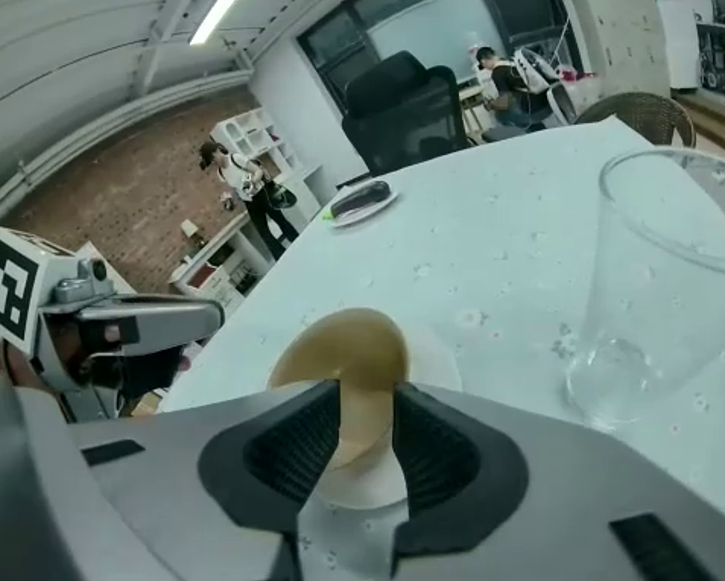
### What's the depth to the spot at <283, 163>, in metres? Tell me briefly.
Around 3.26 m.

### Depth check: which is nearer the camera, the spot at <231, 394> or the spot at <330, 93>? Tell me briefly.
Going with the spot at <231, 394>.

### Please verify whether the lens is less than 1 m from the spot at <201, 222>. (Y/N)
N

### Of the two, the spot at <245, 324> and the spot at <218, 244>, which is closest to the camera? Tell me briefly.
Looks like the spot at <245, 324>.

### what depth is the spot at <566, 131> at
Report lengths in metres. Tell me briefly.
Around 0.29 m.

